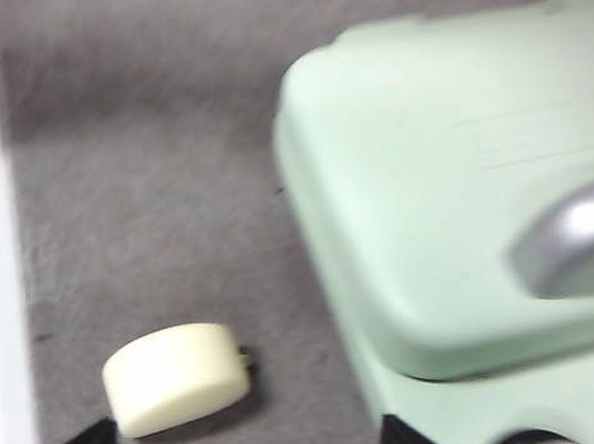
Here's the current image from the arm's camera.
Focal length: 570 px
Please estimate the fingertips' distance from the smooth block bun. (in mm) Answer: 123
Please estimate the fingertips' distance from the flat mint-green griddle. (in mm) Answer: 145
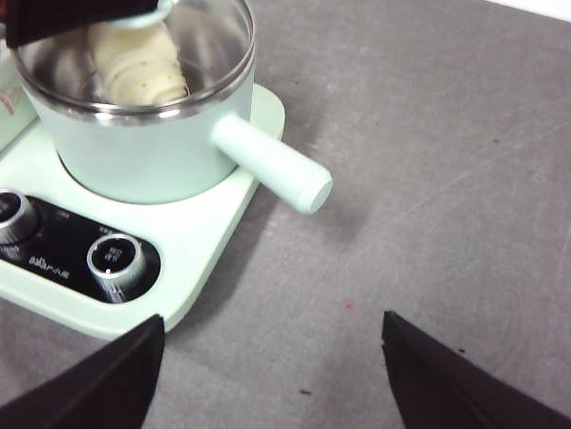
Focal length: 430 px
Please estimate the fingertips' distance from the ridged bun. (in mm) Answer: 237
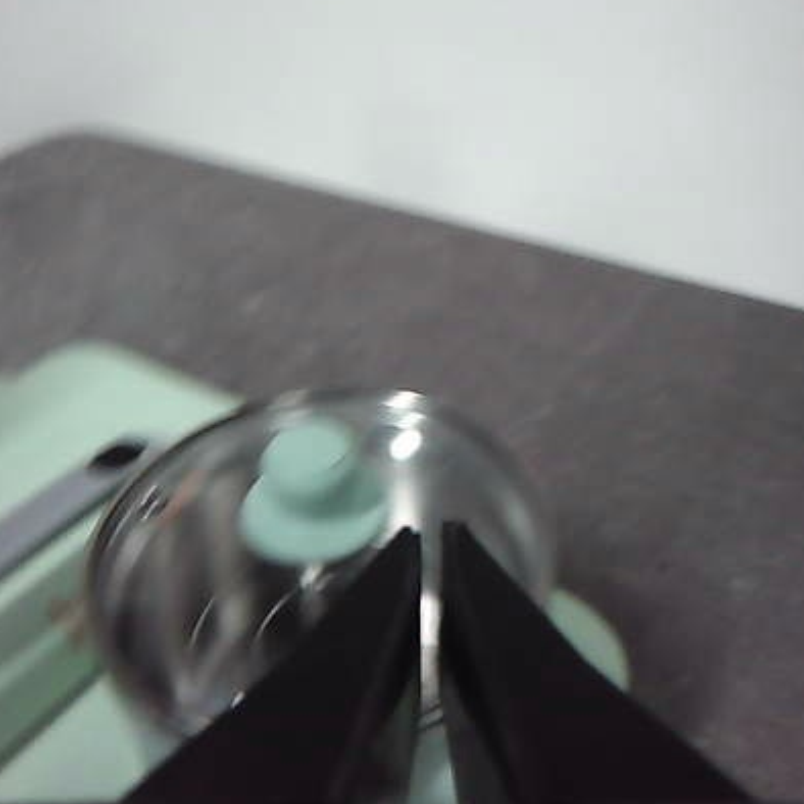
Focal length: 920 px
Please estimate the fingertips' distance from the green knob at (311, 472). (in mm) Answer: 171
